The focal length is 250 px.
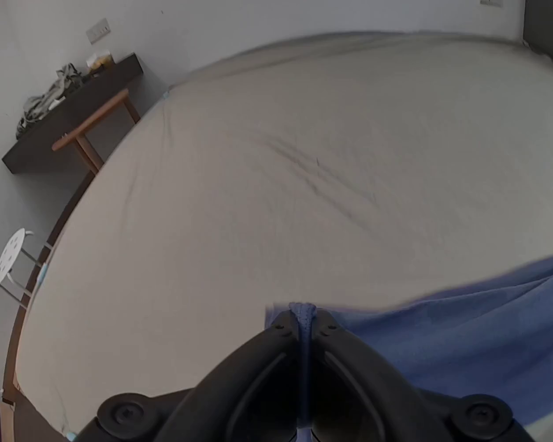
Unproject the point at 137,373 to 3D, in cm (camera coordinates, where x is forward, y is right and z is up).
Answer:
(25.2, -17.9, -19.3)

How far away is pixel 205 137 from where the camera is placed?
0.57 m

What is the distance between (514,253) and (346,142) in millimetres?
322

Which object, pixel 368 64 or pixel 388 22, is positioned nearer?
pixel 368 64

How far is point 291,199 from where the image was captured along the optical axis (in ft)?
1.19

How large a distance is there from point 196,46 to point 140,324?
4.396ft

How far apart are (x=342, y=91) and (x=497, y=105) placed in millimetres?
397

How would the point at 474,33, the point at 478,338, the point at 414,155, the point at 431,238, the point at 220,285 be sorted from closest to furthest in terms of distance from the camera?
the point at 478,338
the point at 431,238
the point at 220,285
the point at 414,155
the point at 474,33

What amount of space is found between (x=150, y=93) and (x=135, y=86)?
4.74 inches

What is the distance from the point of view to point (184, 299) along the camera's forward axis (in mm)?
305

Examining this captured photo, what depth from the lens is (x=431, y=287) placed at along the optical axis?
0.748ft

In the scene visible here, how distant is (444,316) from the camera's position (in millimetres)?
188

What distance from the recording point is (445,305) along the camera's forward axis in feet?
0.63

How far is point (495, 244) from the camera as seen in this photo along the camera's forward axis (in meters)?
0.23

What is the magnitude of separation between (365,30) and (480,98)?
2.791ft

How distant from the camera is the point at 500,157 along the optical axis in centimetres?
30.1

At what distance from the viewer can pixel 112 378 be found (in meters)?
0.25

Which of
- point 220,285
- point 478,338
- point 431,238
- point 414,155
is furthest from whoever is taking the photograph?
point 414,155

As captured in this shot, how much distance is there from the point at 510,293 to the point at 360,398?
247 mm

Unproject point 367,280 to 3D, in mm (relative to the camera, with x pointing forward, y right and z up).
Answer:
(258, 98, -66)

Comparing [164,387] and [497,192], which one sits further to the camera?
[497,192]

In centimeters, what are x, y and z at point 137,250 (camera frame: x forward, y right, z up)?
(38.6, -23.6, -5.2)

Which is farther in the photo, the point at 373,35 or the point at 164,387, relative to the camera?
the point at 373,35
